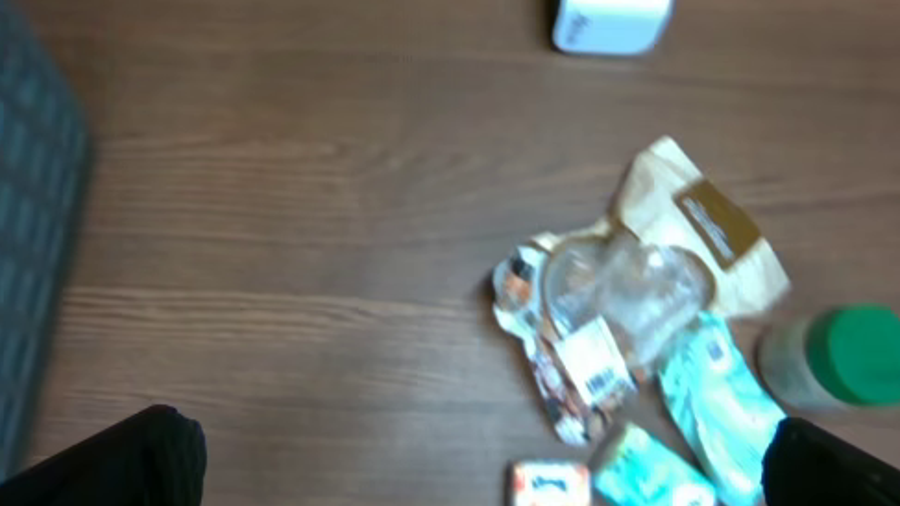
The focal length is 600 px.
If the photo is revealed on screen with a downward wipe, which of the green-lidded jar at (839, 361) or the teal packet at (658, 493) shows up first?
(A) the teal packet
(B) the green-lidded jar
B
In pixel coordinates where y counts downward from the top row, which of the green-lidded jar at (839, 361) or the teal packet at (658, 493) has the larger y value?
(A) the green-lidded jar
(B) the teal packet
B
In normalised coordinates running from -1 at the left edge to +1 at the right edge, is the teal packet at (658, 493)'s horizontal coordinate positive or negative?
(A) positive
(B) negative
A
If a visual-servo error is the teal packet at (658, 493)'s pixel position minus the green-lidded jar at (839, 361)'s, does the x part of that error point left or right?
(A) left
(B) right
A
